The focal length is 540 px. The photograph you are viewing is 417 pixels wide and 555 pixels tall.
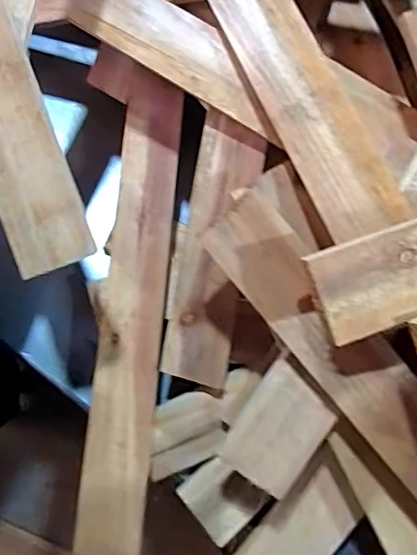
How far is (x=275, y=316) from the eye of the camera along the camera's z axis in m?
0.43

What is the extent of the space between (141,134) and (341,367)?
29.8 centimetres

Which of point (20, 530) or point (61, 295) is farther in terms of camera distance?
point (20, 530)

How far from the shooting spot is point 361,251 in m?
0.38

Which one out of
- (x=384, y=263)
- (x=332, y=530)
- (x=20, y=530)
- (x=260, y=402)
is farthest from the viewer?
(x=20, y=530)

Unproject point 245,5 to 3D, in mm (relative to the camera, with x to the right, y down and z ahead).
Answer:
(31, -233, 440)

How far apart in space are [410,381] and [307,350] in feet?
0.26

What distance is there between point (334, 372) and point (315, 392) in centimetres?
3.1

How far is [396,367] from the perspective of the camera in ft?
1.46

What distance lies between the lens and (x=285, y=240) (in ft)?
1.37

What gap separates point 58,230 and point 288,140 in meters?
0.20

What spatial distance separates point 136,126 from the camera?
0.56m

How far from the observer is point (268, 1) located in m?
0.44

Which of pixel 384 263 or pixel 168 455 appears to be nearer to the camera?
pixel 384 263

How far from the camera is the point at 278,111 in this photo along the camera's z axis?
0.44m

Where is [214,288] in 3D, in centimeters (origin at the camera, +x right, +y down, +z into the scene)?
(0.3, 0.7, 50.2)

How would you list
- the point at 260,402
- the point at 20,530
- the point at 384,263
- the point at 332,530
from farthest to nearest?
1. the point at 20,530
2. the point at 332,530
3. the point at 260,402
4. the point at 384,263

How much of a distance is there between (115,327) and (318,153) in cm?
25.4

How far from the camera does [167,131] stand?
552 millimetres

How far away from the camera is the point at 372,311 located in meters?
0.38

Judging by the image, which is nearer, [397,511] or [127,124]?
[397,511]

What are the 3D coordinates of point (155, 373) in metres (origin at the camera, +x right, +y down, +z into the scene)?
(-0.053, 0.086, 0.528)

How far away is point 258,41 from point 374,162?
0.14m
